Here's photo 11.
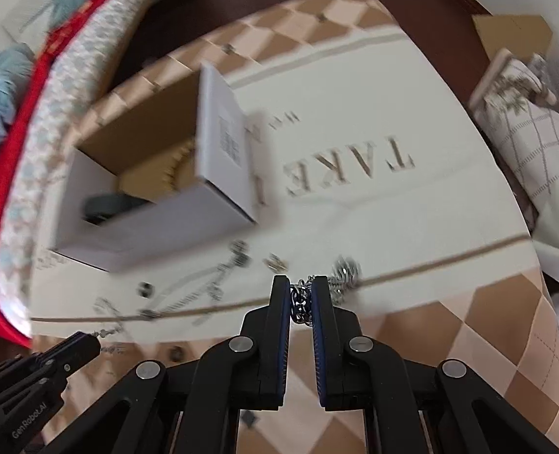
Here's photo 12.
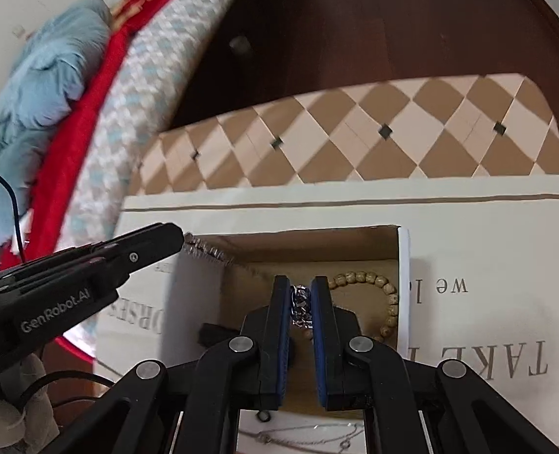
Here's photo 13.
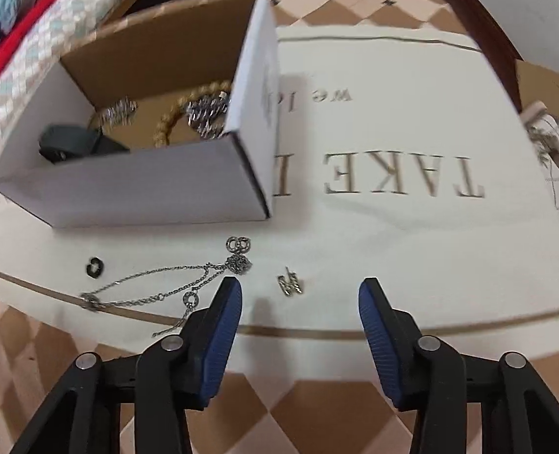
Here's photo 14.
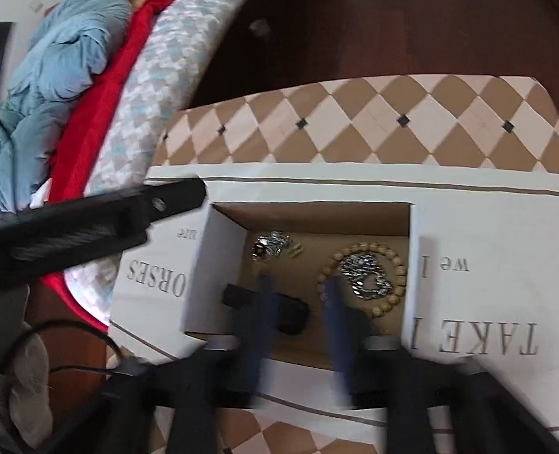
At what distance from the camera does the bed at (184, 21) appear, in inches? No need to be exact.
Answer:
23
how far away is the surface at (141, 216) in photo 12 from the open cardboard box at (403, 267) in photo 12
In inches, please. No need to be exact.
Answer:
14
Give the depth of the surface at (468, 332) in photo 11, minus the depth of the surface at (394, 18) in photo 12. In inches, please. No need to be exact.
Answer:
-31
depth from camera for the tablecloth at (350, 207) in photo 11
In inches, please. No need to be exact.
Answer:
8
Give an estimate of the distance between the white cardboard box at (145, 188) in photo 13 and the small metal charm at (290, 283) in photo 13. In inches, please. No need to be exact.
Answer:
3
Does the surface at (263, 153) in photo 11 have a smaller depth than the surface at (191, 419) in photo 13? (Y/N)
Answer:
N
